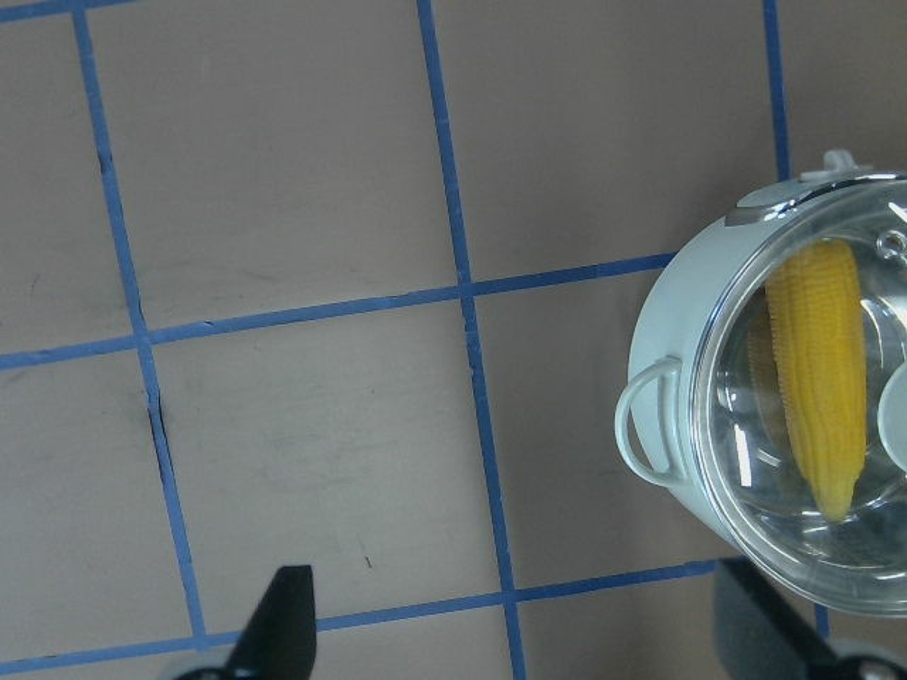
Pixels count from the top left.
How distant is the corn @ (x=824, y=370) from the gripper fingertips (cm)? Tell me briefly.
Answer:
31.8 centimeters in a straight line.
